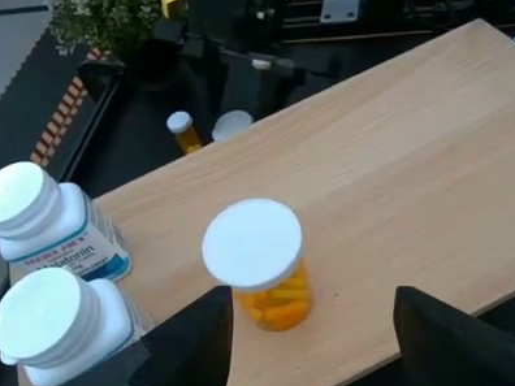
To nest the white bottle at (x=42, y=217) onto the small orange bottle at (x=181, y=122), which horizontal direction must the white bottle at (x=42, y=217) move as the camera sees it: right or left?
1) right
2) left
1
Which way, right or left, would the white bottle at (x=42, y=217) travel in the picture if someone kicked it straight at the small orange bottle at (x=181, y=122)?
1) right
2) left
1
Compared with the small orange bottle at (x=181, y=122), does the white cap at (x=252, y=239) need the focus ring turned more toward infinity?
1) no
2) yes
1
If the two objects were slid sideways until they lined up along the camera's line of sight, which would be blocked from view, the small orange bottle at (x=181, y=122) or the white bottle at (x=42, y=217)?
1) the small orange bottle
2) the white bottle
1
